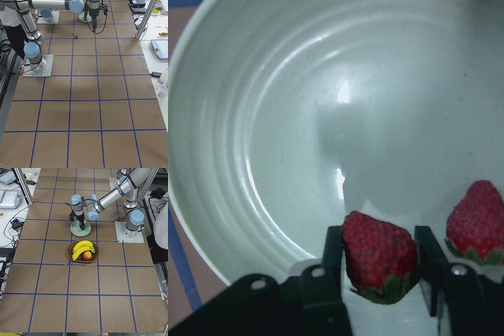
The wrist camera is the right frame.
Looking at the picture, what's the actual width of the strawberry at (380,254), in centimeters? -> 3.0 cm
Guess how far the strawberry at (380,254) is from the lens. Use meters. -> 0.131 m
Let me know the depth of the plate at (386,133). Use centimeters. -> 14.6 cm
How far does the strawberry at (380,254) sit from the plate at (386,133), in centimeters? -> 5.2 cm
